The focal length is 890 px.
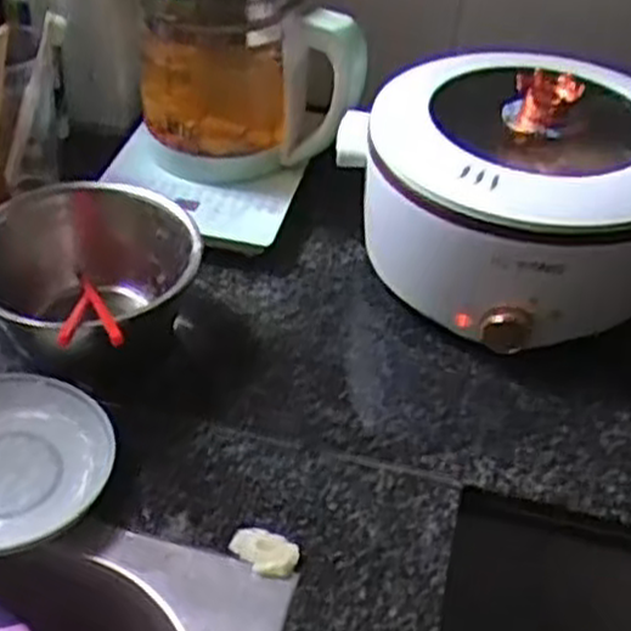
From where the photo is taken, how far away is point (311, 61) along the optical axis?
29.90 inches

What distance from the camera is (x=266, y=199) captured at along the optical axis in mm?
803

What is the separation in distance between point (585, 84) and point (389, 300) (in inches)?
8.68

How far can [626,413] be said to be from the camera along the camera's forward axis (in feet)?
2.27

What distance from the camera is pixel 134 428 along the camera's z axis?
0.63 meters

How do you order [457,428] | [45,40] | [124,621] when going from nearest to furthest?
[124,621]
[457,428]
[45,40]

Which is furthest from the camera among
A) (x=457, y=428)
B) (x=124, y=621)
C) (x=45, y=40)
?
(x=45, y=40)

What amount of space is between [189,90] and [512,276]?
0.34 meters

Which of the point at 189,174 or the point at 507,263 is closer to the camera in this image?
the point at 507,263

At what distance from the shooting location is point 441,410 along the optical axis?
27.04 inches

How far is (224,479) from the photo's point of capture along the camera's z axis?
631 mm

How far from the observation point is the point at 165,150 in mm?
818

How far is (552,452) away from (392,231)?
0.661 ft

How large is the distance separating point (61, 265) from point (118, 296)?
0.05 meters

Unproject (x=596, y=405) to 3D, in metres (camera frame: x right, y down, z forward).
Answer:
(0.214, 0.070, 0.694)

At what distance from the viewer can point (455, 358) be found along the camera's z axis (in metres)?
0.73

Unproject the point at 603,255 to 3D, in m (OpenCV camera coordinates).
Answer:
(0.203, -0.041, 0.651)

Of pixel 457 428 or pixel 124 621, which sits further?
pixel 457 428

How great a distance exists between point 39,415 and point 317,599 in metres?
0.24

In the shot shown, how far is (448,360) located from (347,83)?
0.25m

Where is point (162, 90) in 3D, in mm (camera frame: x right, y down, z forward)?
(-138, -202, 806)

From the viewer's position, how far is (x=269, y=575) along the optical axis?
55.1 cm

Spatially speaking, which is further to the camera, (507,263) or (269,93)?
(269,93)
